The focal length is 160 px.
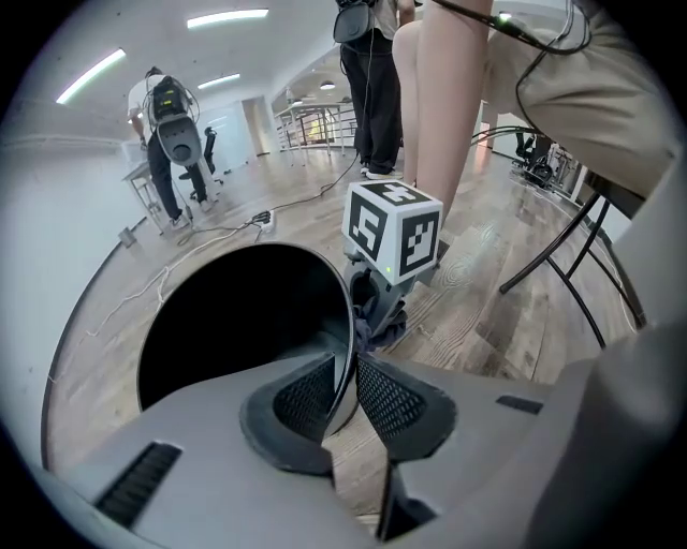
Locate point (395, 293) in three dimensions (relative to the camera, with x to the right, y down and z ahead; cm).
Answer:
(5.8, 2.2, 17.8)

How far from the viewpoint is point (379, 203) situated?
0.120 m

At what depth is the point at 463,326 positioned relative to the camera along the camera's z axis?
325mm

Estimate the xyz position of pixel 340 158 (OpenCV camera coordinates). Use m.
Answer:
(-0.050, -1.581, 1.932)

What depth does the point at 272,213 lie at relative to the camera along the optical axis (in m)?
0.802

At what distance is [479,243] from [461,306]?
0.334 metres

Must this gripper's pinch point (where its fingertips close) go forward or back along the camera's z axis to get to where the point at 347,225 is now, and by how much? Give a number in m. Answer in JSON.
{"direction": "forward", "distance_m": 0.063}

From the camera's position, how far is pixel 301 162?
2069 millimetres

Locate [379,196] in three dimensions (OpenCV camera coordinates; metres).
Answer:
(0.029, -0.064, 0.124)

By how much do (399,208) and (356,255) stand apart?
3.15 inches

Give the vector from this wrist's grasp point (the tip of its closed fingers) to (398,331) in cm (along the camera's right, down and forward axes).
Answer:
(7.8, 3.9, 13.1)

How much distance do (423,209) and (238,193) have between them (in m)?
1.919

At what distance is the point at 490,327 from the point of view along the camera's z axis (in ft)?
1.011

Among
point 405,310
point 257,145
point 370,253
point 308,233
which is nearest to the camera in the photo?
point 370,253

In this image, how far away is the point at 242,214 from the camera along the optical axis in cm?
96.1

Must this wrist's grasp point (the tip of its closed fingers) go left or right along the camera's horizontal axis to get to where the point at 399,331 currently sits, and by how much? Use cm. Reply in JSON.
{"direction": "right", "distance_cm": 8.0}

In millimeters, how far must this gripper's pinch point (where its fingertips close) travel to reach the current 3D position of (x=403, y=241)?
88

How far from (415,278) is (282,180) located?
173.2cm

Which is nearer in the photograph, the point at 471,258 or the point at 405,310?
the point at 405,310

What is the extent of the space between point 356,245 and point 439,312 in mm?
316

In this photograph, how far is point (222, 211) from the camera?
1110 millimetres

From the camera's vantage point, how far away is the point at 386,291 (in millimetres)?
188

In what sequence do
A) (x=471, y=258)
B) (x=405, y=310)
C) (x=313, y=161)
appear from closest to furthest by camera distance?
(x=405, y=310)
(x=471, y=258)
(x=313, y=161)

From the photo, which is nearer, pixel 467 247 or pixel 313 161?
pixel 467 247

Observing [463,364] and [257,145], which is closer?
[463,364]

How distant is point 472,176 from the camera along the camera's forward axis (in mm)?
1138

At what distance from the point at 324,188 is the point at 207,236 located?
849mm
